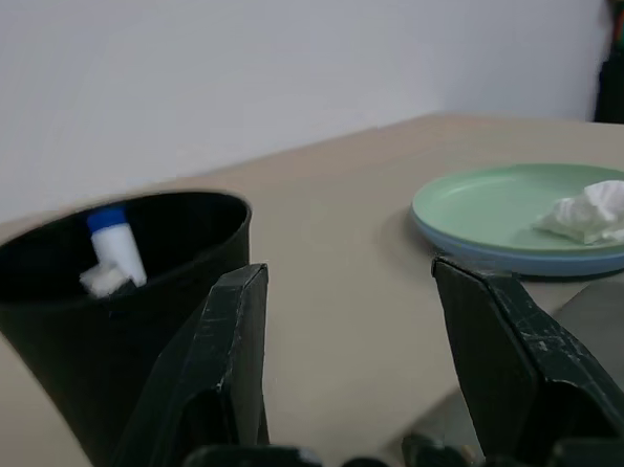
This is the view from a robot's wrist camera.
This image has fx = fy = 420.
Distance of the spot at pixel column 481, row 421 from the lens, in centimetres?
7.7 cm.

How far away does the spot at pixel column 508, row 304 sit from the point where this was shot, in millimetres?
72 mm.

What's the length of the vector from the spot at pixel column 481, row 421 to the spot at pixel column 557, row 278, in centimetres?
24.5 cm.

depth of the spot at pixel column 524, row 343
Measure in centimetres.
6.5 cm.

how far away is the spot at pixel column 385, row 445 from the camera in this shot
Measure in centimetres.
18.0 cm.

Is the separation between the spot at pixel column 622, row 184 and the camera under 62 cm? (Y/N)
Y.

